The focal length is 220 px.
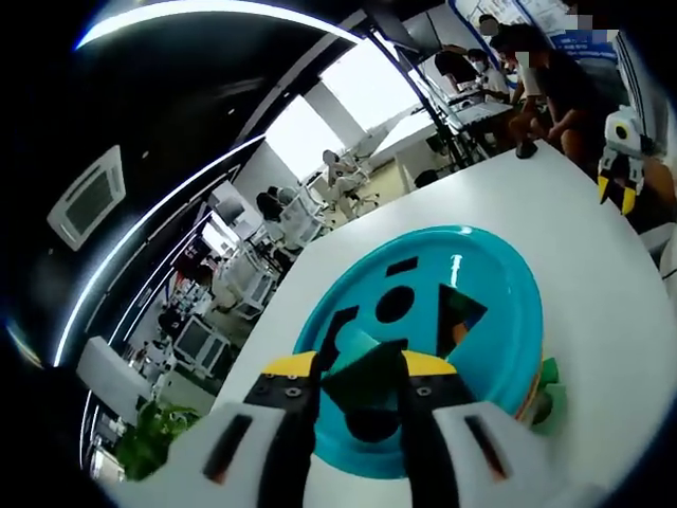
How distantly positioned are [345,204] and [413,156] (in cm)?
114.1

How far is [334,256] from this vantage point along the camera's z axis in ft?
2.692

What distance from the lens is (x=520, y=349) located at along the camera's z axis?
7.3 cm

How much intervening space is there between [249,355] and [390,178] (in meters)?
3.673

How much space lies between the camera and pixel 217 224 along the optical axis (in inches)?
208.67

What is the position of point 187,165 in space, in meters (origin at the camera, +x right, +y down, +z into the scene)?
(-3.105, -1.707, 3.022)

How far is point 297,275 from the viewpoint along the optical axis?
93.2 cm

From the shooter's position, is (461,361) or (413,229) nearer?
(461,361)

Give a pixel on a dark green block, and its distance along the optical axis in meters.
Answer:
(365, 376), 0.104 meters

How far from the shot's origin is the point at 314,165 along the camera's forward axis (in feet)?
16.377

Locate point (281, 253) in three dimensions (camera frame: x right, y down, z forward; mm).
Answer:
(-956, -49, 2840)

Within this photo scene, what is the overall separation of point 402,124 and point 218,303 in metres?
3.432

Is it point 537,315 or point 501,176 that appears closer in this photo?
point 537,315

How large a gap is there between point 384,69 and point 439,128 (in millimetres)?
3875

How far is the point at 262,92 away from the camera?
304.0 centimetres

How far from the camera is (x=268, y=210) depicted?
8.119 feet

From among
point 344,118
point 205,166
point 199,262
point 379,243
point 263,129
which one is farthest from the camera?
point 263,129

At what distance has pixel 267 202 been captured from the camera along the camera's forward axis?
248.5cm
